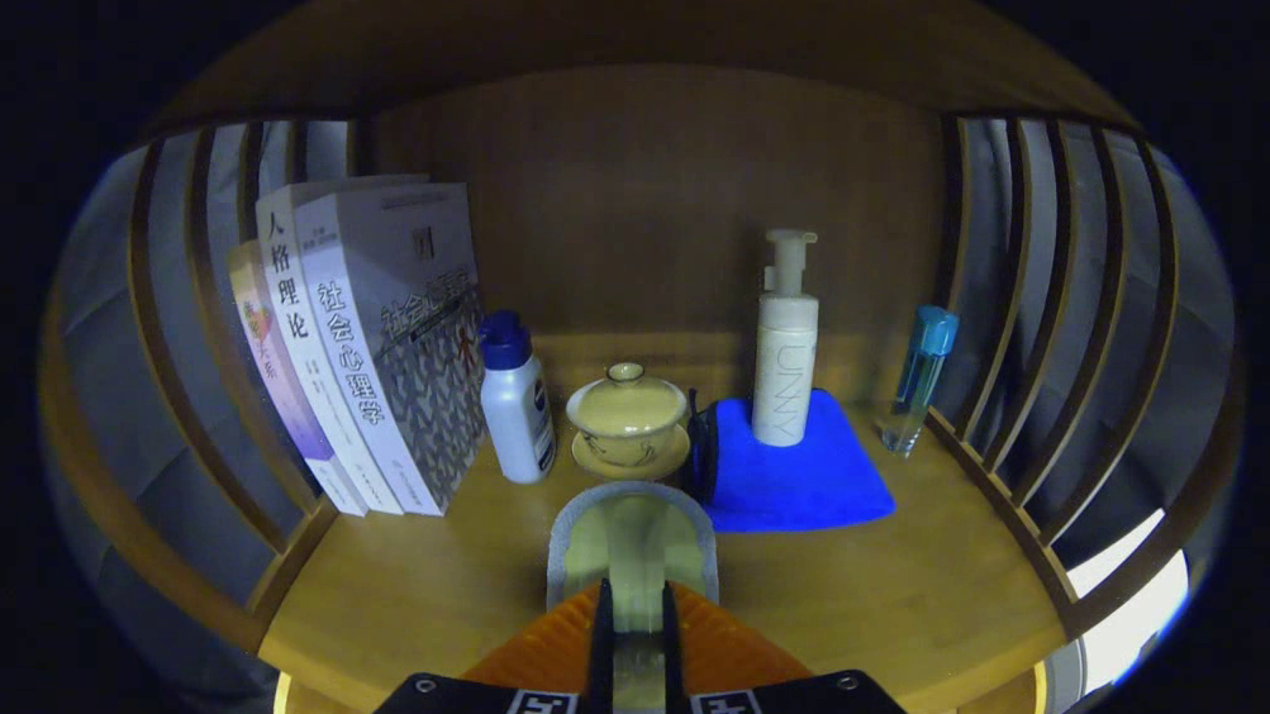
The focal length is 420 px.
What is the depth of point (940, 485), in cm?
26.4
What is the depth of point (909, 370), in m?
0.275
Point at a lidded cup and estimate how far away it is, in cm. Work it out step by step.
Position in the image: (627, 418)
Edges: (567, 421), (688, 421)
Size in pixels = 688 - 567 = 121 px
Actual size ≈ 7.9 cm
Distance = focal length × actual size / size in pixels = 420 × 7.9 / 121 = 27.4 cm
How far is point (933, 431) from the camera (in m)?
0.321
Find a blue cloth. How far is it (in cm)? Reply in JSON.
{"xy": [797, 477], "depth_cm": 26.7}
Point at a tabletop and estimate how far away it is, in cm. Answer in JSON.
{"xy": [422, 585], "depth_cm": 21.2}
